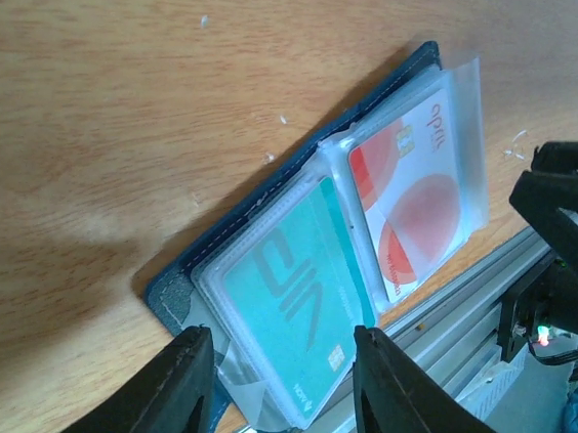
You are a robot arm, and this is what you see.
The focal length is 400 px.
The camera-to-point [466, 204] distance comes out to 20.4 cm.
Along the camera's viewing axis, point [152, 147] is 10.5 cm out.
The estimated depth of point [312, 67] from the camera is 13.9 cm.
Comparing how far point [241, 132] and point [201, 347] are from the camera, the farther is point [241, 132].
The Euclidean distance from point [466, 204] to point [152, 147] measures 16.1 cm.
